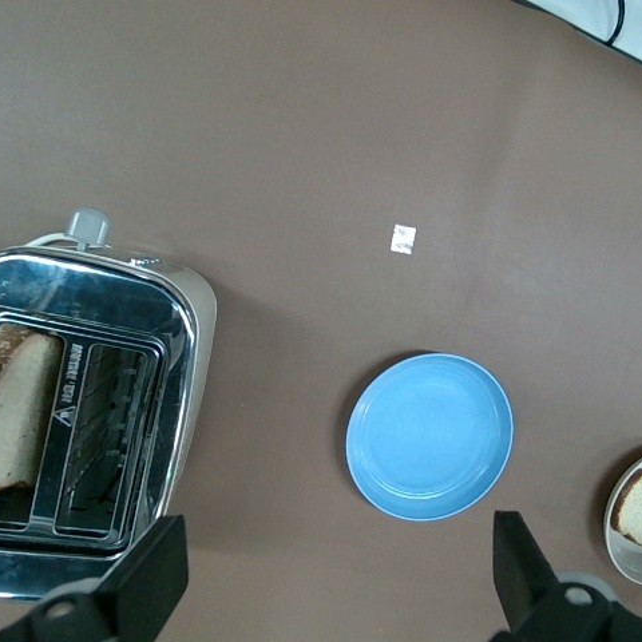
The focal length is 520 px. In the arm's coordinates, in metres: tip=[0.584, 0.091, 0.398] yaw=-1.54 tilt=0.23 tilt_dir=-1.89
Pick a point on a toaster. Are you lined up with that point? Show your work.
Toaster: at (129, 314)
Where the gripper would land: (285, 325)
Gap right in the picture ≈ -0.112 m
Gap up in the picture ≈ 0.042 m
Picture right, in the arm's axes = (cos(yaw), sin(yaw)) = (cos(-1.54), sin(-1.54)) = (0.031, -1.000)
Picture up, in the arm's axes = (-sin(yaw), cos(yaw)) = (1.000, 0.031)
Move = gap right * picture right + gap up * picture up = -0.112 * (0.031, -1.000) + 0.042 * (1.000, 0.031) = (0.039, 0.113) m
New position = tip + move = (0.584, 0.091) + (0.039, 0.113) = (0.623, 0.204) m
Distance to move = sqrt(0.039^2 + 0.113^2) = 0.120 m
Lined up (within 0.02 m)? 0.120 >= 0.02, so no
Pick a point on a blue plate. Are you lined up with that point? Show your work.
Blue plate: at (432, 421)
Where the gripper would land: (285, 325)
Gap right in the picture ≈ 0.161 m
Gap up in the picture ≈ -0.121 m
Picture right, in the arm's axes = (cos(yaw), sin(yaw)) = (cos(-1.54), sin(-1.54)) = (0.031, -1.000)
Picture up, in the arm's axes = (-sin(yaw), cos(yaw)) = (1.000, 0.031)
Move = gap right * picture right + gap up * picture up = 0.161 * (0.031, -1.000) + (-0.121) * (1.000, 0.031) = (-0.116, -0.165) m
New position = tip + move = (0.584, 0.091) + (-0.116, -0.165) = (0.468, -0.074) m
Distance to move = sqrt((-0.116)^2 + (-0.165)^2) = 0.202 m
Lined up (within 0.02 m)? 0.202 >= 0.02, so no
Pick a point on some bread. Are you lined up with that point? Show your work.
Bread: at (2, 395)
Where the gripper would land: (285, 325)
Gap right in the picture ≈ -0.179 m
Gap up in the picture ≈ 0.002 m
Picture right, in the arm's axes = (cos(yaw), sin(yaw)) = (cos(-1.54), sin(-1.54)) = (0.031, -1.000)
Picture up, in the arm's axes = (-sin(yaw), cos(yaw)) = (1.000, 0.031)
Move = gap right * picture right + gap up * picture up = -0.179 * (0.031, -1.000) + 0.002 * (1.000, 0.031) = (-0.004, 0.179) m
New position = tip + move = (0.584, 0.091) + (-0.004, 0.179) = (0.580, 0.270) m
Distance to move = sqrt((-0.004)^2 + 0.179^2) = 0.179 m
Lined up (within 0.02 m)? 0.179 >= 0.02, so no
